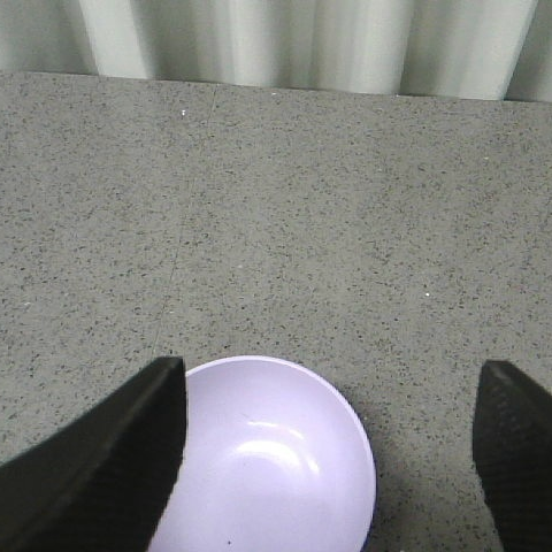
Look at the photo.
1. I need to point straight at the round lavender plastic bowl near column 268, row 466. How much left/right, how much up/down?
left 3.8 cm, then down 16.4 cm
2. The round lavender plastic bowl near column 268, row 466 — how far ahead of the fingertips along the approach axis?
17.0 cm
